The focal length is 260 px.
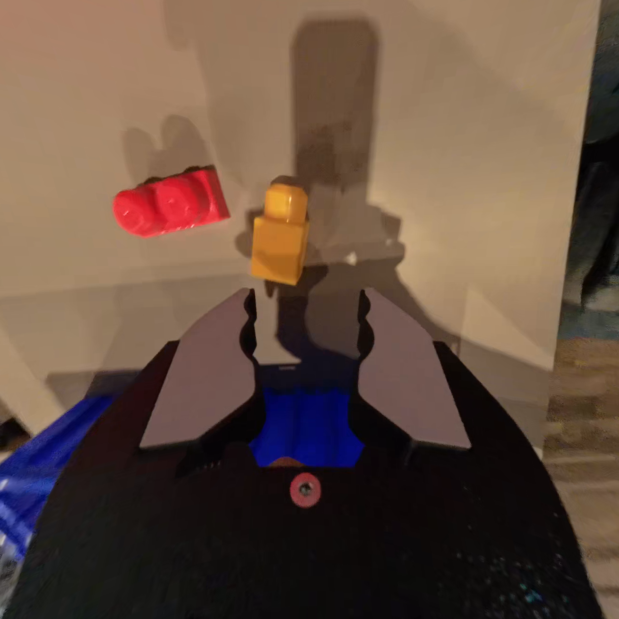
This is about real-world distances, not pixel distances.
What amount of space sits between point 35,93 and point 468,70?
0.272 meters

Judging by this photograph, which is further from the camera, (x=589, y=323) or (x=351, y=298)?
(x=589, y=323)

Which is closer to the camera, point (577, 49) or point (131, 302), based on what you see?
point (577, 49)

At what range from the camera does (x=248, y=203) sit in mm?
187

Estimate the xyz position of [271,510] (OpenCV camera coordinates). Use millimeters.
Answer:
(-7, 36, 46)

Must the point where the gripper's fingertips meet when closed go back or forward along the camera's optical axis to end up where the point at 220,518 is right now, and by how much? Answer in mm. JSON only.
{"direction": "back", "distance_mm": 98}

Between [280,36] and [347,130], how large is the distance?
2.38 inches

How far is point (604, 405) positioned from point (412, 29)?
1.687m

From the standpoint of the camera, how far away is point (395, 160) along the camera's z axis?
165 millimetres

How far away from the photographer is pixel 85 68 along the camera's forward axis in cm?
16.4

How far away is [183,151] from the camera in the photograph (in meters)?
0.177

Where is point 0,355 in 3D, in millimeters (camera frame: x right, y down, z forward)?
(-334, 50, 281)

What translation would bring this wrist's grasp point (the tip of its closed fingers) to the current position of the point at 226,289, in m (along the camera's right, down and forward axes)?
(-0.069, -0.007, 0.074)

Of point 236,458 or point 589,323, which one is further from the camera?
point 589,323

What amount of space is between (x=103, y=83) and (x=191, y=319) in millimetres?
170

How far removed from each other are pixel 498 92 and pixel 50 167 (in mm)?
302

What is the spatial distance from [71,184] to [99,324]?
0.123m

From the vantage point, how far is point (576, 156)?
0.500 feet

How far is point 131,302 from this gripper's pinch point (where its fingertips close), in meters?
0.184

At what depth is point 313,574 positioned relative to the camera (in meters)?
0.039

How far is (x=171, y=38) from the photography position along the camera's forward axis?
6.02 inches

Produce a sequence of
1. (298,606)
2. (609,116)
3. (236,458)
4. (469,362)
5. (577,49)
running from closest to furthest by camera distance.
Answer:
(298,606) < (236,458) < (577,49) < (469,362) < (609,116)

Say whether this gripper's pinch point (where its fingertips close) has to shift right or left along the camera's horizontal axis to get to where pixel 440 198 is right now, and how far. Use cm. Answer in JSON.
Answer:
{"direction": "right", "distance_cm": 8.7}

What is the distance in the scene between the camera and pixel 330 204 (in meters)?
0.180

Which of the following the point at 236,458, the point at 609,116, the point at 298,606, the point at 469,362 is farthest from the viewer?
the point at 609,116

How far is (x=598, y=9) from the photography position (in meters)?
0.127

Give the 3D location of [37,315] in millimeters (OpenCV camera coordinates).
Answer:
(-264, 6, 252)
